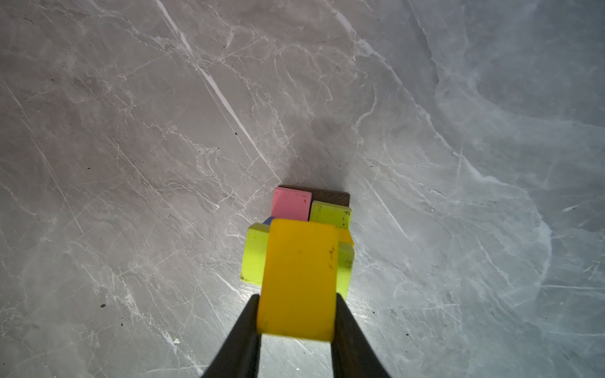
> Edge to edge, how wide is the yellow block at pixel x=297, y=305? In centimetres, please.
2.7
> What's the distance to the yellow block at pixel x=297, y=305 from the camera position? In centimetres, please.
7.7
